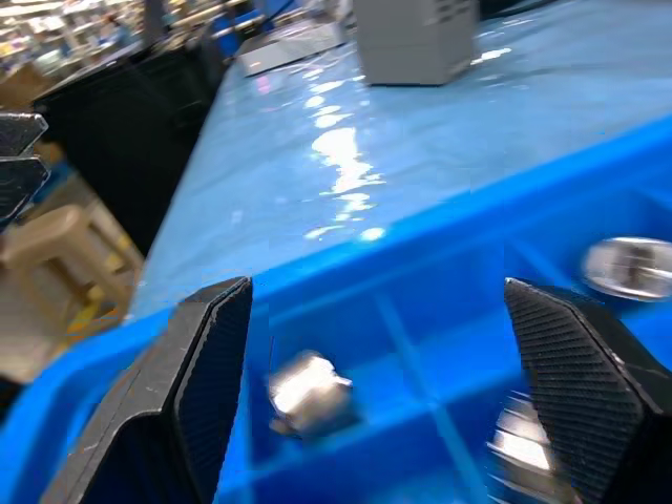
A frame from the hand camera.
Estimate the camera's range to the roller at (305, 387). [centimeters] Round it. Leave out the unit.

13

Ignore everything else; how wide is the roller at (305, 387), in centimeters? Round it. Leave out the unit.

3

